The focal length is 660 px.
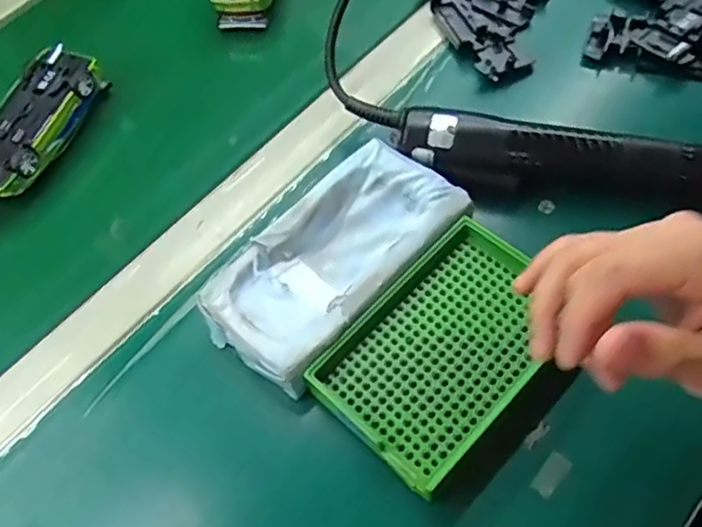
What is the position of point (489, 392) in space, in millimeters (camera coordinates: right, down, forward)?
(74, 69, 355)

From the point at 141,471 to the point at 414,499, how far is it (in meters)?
0.15

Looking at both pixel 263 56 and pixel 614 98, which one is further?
pixel 263 56

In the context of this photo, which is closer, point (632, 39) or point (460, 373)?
point (460, 373)

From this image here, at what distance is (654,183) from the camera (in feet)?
1.31

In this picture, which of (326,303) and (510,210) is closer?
(326,303)

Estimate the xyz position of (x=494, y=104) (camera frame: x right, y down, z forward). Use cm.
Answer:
(10.8, -12.0, 50.2)

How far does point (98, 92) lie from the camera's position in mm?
508

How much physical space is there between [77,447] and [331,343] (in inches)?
6.19

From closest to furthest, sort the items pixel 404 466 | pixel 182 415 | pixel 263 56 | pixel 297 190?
pixel 404 466
pixel 182 415
pixel 297 190
pixel 263 56

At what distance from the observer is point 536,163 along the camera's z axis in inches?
16.33

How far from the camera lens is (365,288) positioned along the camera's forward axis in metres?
0.38

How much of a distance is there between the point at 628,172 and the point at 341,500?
0.833 ft

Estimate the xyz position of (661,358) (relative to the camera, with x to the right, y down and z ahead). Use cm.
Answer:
(10.8, 3.3, 23.2)

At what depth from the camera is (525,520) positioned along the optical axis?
0.34 metres

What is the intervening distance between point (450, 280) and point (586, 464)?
0.402 feet

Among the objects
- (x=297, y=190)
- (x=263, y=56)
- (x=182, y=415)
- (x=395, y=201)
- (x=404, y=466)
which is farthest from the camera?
(x=263, y=56)

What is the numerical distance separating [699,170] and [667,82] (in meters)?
0.11

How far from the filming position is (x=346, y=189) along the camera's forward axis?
41.8cm

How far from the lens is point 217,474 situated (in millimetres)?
357

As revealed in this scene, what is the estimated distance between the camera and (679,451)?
0.33 meters

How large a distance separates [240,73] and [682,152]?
344 mm

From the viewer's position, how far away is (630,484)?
1.095 ft
